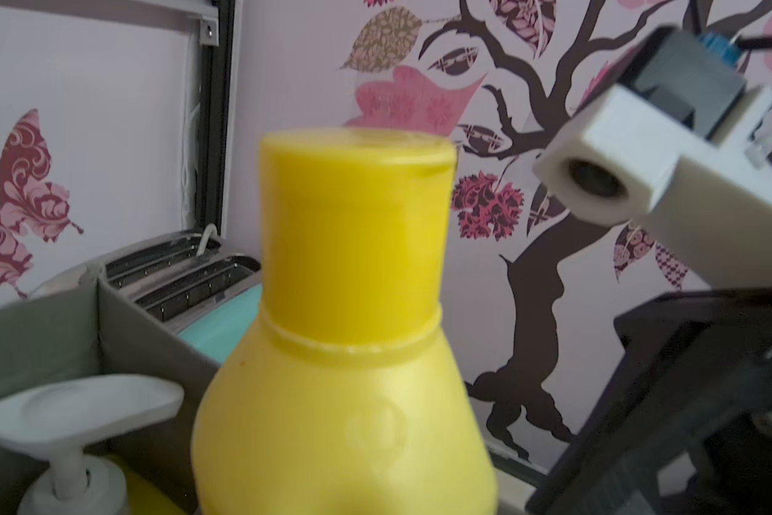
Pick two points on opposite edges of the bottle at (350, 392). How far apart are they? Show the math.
Actual size ≈ 4.4 cm
Endpoints: (199, 411), (461, 379)
Size in pixels = √((461 - 199)² + (411 - 379)²) = 264 px
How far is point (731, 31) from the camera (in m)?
0.378
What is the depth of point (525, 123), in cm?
47.1
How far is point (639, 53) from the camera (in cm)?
12.2
